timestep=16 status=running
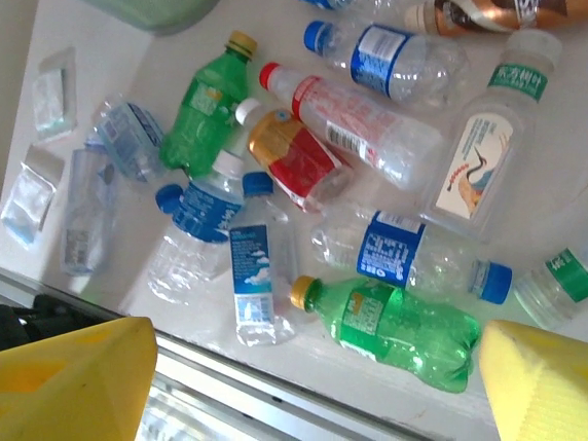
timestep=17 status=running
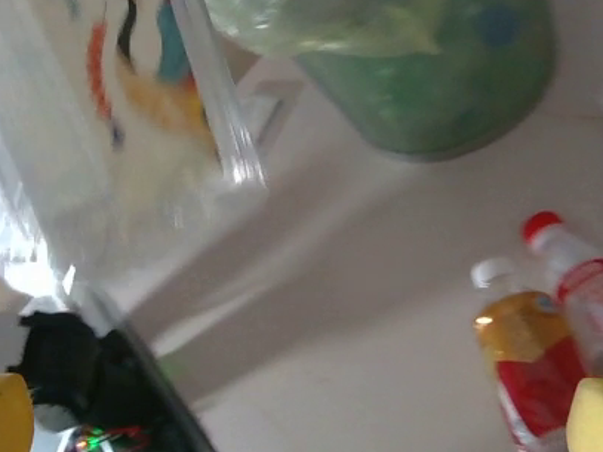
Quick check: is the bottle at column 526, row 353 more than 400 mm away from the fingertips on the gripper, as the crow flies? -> No
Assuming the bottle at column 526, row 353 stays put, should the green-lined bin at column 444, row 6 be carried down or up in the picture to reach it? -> Down
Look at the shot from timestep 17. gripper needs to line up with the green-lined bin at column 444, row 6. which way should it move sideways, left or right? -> Right
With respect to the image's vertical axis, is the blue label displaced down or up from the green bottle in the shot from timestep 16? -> Up
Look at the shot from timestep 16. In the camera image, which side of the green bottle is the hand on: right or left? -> Left
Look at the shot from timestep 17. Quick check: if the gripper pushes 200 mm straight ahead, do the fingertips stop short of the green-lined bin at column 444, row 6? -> Yes
